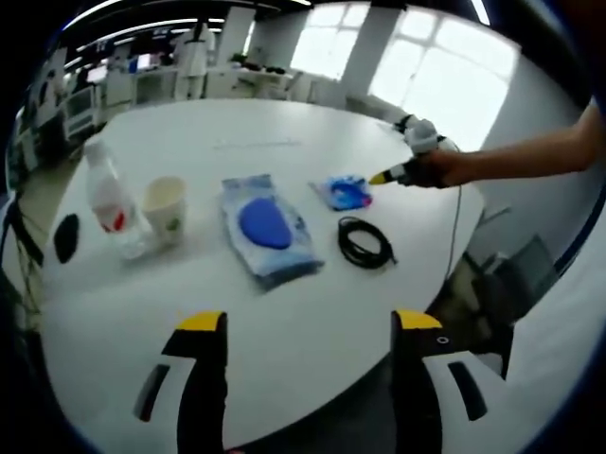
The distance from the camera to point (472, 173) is 10.8 inches.
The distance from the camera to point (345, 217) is 16.1 inches.
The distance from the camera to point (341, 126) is 36.6 inches.
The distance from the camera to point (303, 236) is 13.1 inches.
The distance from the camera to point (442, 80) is 61.1 inches.
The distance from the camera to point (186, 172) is 14.2 inches.
